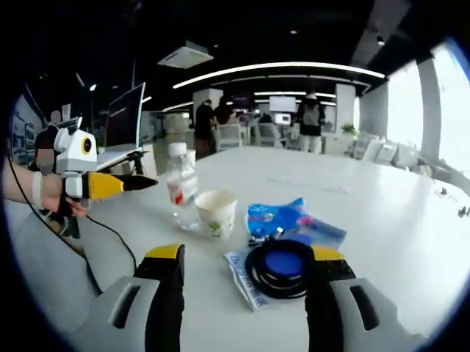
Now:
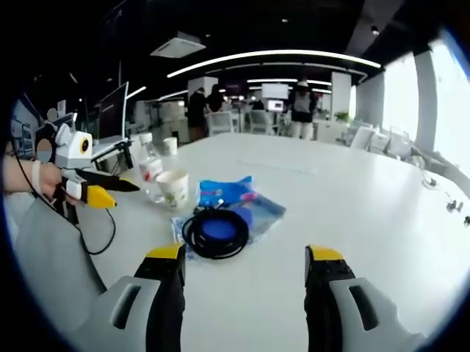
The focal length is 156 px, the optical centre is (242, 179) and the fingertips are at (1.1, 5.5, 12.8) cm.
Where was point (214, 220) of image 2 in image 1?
[276, 253]
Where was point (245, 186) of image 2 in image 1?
[296, 209]
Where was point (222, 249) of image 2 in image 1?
[293, 288]
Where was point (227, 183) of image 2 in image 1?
[278, 207]
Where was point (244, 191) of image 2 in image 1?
[297, 214]
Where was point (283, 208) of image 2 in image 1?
[344, 232]
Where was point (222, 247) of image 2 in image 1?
[293, 285]
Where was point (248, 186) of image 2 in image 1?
[300, 209]
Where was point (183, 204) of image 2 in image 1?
[229, 233]
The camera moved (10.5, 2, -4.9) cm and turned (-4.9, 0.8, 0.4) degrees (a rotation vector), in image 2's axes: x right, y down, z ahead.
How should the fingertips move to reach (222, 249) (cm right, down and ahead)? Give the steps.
In image 1: (293, 288)
Lens distortion: too large to triangulate
Estimated depth ≈ 22.3 cm
Right of the camera ≈ -3.1 cm
Down from the camera ≈ 11.0 cm
Offset = (right, down, depth) - fingertips = (-3.1, 11.0, 22.3) - (1.1, 5.5, 12.8) = (-4.2, 5.5, 9.5) cm
Between the fingers? no
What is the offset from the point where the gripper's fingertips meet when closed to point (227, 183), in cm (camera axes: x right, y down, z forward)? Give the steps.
In image 1: (278, 207)
Lens distortion: small
Without the rotation = (278, 207) rotated by (4.9, -0.8, -0.4) degrees = (275, 193)
Parallax in x = 275 - 227 = 48 px
Pixels from centre = 275 - 242 = 33 px
Depth = (focal length * move right - pixels from centre * move ahead) / parallax = (156 * 10.5 - 33 * (-4.9)) / 48 = (1638 - (-161.7)) / 48 = 1799.7 / 48 = 37.5 cm
Right of the camera = (x - centre x) * depth / focal length = (227 - 242) * 37.5 / 156 = -3.6 cm
Down from the camera = (y - centre y) * depth / focal length = (183 - 179) * 37.5 / 156 = 1.0 cm
Offset = (right, down, depth) - fingertips = (-3.6, 1.0, 37.5) - (1.1, 5.5, 12.8) = (-4.7, -4.5, 24.7) cm
Between the fingers? no
